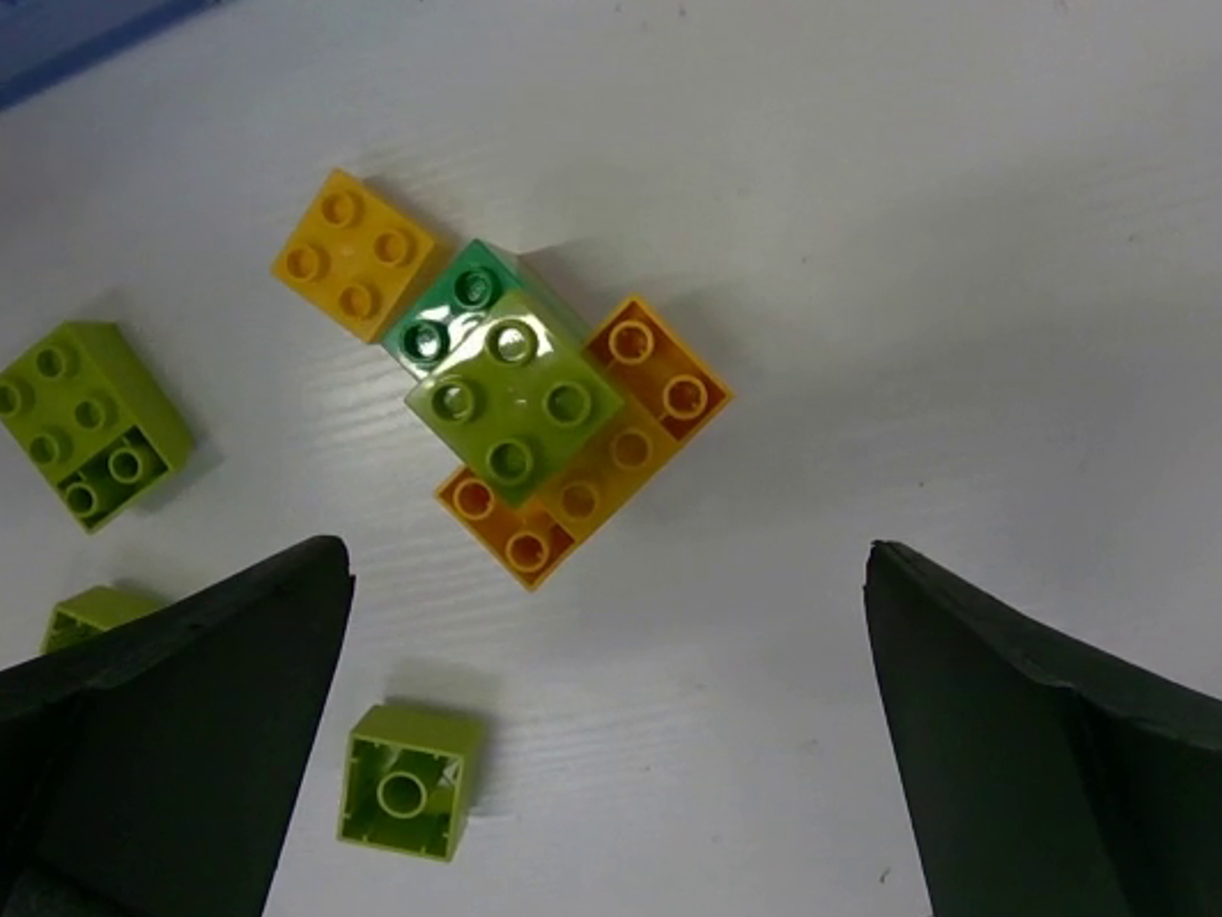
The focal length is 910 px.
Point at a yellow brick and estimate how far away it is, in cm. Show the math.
Position in the image: (354, 251)
Edges: (322, 310), (396, 207)
Size in the image = sqrt((396 - 322)^2 + (310 - 207)^2) = 127 px
Actual size: about 3.2 cm
Distance from the camera = focal length * actual size / size in the image = 910 * 3.2 / 127 = 22.9 cm
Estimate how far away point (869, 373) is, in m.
0.236
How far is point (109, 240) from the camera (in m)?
0.244
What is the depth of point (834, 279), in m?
0.233
